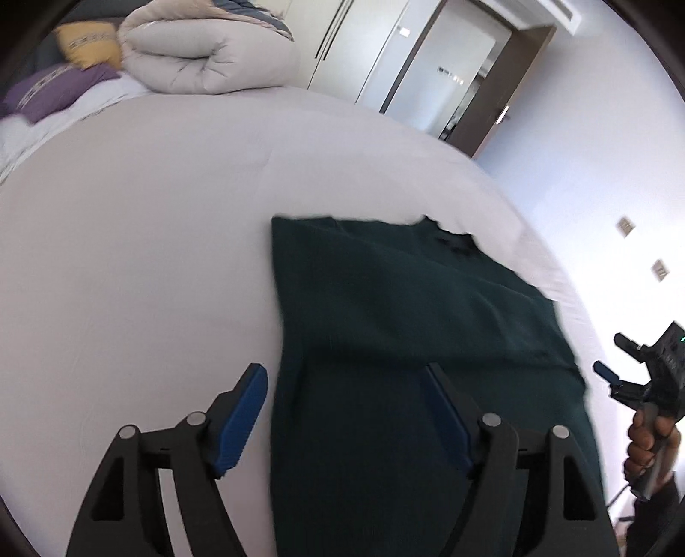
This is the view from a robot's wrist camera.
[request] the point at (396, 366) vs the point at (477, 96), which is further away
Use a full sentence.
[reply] Comparing the point at (477, 96) and the point at (396, 366), the more distant object is the point at (477, 96).
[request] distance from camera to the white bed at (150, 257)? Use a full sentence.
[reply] Seen from the camera, the white bed at (150, 257) lies at a depth of 19.1 centimetres.
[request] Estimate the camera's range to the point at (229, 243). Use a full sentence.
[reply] The z-distance from the camera to the point at (229, 243) is 23.3 centimetres.
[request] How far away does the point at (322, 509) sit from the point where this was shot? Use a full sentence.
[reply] Looking through the camera, the point at (322, 509) is about 11.3 centimetres away.
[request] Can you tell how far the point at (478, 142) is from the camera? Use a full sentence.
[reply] From where the picture was taken, the point at (478, 142) is about 161.3 centimetres away.
